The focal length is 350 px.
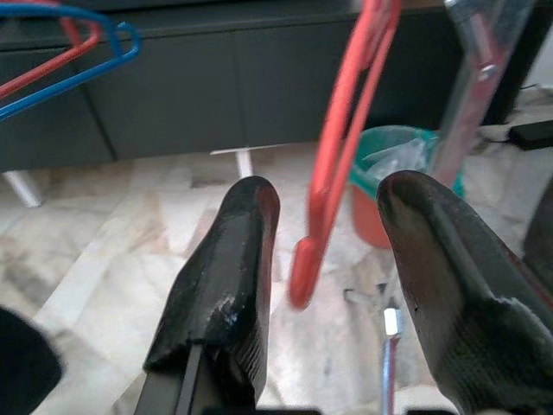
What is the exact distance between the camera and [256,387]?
2.99 inches

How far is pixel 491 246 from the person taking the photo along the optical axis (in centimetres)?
6.3

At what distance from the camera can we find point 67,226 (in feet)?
3.42

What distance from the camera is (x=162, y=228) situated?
3.329 ft

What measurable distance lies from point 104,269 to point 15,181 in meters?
0.43

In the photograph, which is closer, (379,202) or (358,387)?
(379,202)

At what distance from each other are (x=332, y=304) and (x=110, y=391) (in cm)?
50.8

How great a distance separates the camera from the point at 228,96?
833 mm

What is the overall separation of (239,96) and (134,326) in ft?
1.95

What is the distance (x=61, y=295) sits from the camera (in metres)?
0.87

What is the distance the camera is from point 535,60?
2.699ft

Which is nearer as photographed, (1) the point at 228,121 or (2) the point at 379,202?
(2) the point at 379,202

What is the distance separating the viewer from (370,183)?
0.78m

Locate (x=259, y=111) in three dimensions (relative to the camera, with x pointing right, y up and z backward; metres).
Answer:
(-0.045, 0.224, -0.869)

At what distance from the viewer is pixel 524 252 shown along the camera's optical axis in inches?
33.66

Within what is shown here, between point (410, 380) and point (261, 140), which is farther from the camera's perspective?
point (261, 140)

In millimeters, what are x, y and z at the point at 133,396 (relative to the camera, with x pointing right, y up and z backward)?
(-291, -392, -695)

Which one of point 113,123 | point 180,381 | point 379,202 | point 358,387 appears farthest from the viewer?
point 113,123

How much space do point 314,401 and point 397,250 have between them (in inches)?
27.52

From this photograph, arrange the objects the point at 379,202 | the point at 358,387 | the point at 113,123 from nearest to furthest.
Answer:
the point at 379,202
the point at 358,387
the point at 113,123

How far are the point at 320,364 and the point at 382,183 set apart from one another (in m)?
0.72

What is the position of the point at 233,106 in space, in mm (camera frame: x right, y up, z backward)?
(-108, 233, -853)
